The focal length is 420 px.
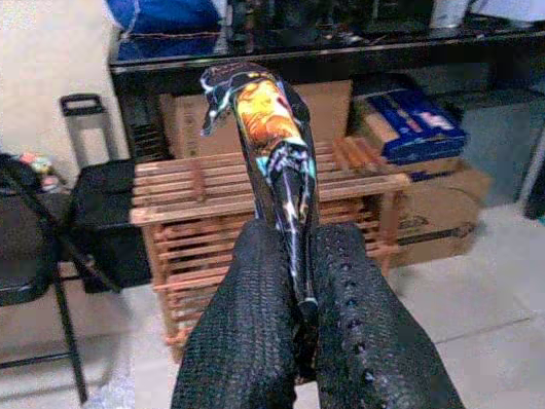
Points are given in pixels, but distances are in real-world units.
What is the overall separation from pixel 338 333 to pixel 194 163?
3.128 feet

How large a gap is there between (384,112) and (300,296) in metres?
1.225

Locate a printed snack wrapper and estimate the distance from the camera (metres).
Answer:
(273, 139), 0.107 metres

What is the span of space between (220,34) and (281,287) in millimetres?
1227

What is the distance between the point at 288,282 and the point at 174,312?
106.3cm

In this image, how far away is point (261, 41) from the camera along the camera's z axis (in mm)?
1087

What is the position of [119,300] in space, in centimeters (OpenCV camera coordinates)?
(-45.1, 28.4, 122.0)

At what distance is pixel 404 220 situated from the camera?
1.220m

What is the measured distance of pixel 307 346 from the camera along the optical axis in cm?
8.4

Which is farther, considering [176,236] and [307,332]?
[176,236]

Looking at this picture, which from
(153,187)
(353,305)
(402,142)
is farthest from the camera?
(402,142)

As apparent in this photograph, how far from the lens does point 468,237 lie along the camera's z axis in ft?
4.287

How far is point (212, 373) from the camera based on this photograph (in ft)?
0.195

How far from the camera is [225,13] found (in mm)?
1277

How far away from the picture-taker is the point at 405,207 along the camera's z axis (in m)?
1.197

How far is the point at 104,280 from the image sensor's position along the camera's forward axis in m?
1.113

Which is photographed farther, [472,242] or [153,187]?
[472,242]

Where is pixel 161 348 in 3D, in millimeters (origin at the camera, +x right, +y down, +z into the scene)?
(-287, 375, 1073)
